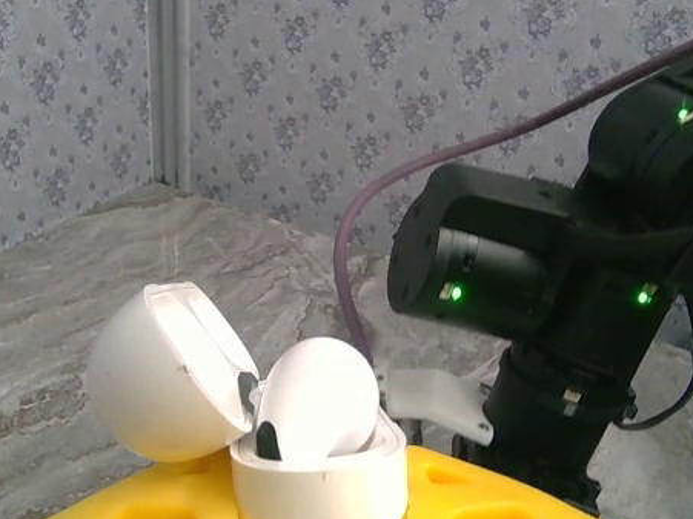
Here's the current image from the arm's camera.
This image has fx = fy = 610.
Operator: Say which is more distant from the camera: the white charging case at (x=320, y=502) or the spot at pixel (x=108, y=94).
Robot: spot at pixel (x=108, y=94)
Operator: Assess if the spot at pixel (x=389, y=208) is at a larger distance from the camera than the spot at pixel (x=639, y=297). True or false?
Robot: True
Operator: Tell me the distance from the viewpoint to the spot at pixel (x=518, y=228). In cm, please. Just the number.
Robot: 25
Operator: Can you measure the spot at pixel (x=437, y=137) to the white charging case at (x=320, y=502) in cm? Just the number.
Robot: 71
Operator: Depth estimate for the spot at pixel (x=137, y=183), please. In cm, please. Just the number.
Robot: 87
Operator: Is it the spot at pixel (x=616, y=435) or the spot at pixel (x=437, y=137) that's closer to the camera?
Robot: spot at pixel (x=616, y=435)
Operator: Between the spot at pixel (x=137, y=183) and the spot at pixel (x=616, y=435), what's the distance in cm? Just the number.
Robot: 69
